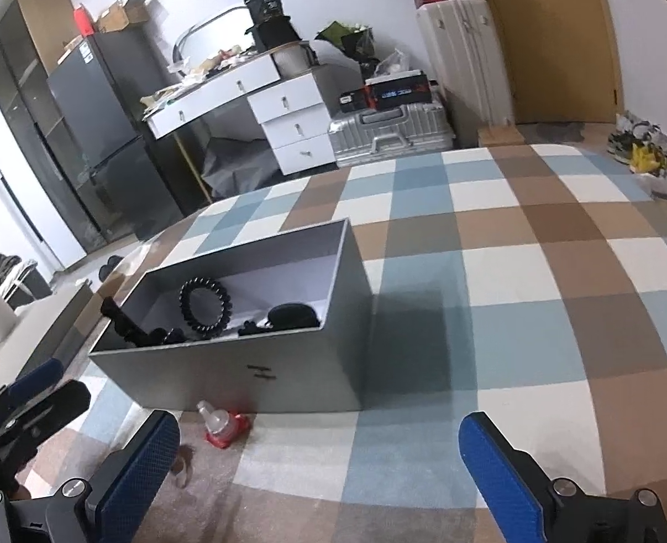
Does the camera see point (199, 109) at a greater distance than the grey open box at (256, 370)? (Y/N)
Y
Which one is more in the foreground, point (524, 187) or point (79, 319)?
Point (524, 187), by the look of it.
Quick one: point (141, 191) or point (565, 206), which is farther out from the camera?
Probably point (141, 191).
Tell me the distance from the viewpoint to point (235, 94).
Roughly 1421 millimetres.
